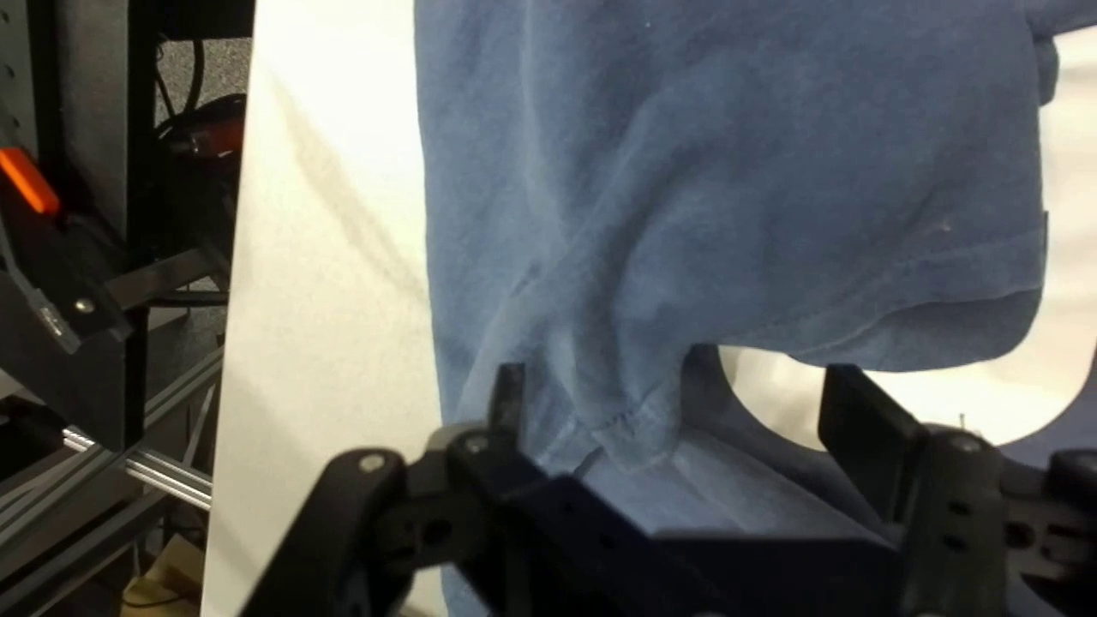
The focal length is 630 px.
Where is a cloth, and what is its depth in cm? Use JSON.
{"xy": [733, 172], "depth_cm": 16.6}
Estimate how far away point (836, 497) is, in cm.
22.2
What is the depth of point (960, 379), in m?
0.19
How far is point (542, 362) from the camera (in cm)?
20.7
